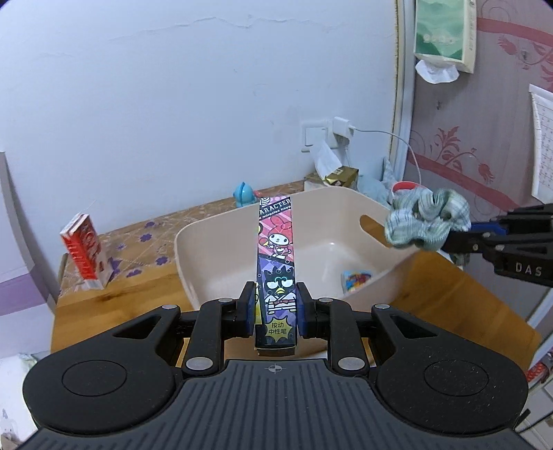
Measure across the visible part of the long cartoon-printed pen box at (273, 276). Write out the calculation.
Real size: about 1.9 cm
Endpoints: (256, 276), (294, 276)
Size in the image = 294 - 256 = 38 px
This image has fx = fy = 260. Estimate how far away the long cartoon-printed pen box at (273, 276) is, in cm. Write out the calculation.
Distance = focal length * real size / size in the image = 260 * 1.9 / 38 = 13.0 cm
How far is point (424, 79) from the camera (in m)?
0.551
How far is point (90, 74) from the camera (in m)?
0.367
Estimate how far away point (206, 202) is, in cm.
65.0
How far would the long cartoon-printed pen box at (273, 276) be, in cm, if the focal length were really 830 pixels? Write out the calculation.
Distance = focal length * real size / size in the image = 830 * 1.9 / 38 = 41.5 cm
